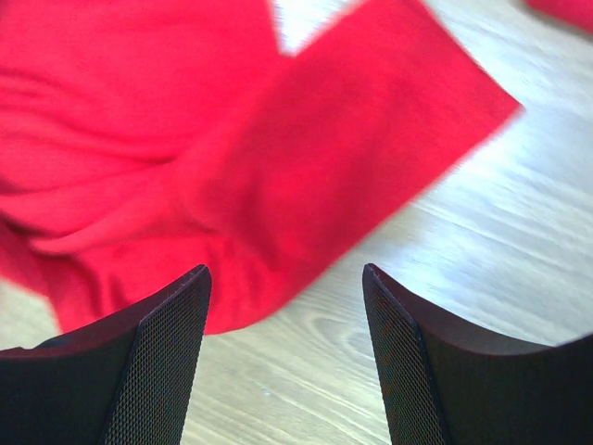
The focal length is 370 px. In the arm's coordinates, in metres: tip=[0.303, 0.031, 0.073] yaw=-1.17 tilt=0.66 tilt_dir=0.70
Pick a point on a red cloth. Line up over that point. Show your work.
Red cloth: at (232, 167)
Spot straight below the gripper: (308, 238)
Offset right in the picture ≈ -0.037 m
Offset up in the picture ≈ 0.038 m
Picture right, in the arm's axes = (cos(yaw), sin(yaw)) = (cos(-1.17), sin(-1.17)) = (0.390, -0.921)
Picture up, in the arm's axes = (-sin(yaw), cos(yaw)) = (0.921, 0.390)
Move = offset right × picture right + offset up × picture up = -0.037 × (0.390, -0.921) + 0.038 × (0.921, 0.390) = (0.021, 0.049) m
Goal = tip + move = (0.303, 0.031) + (0.021, 0.049) = (0.324, 0.080) m
Distance to move = √(0.021² + 0.049²) = 0.053 m
Lined up before moving (within 0.02 m)? 0.053 ≥ 0.02, so no
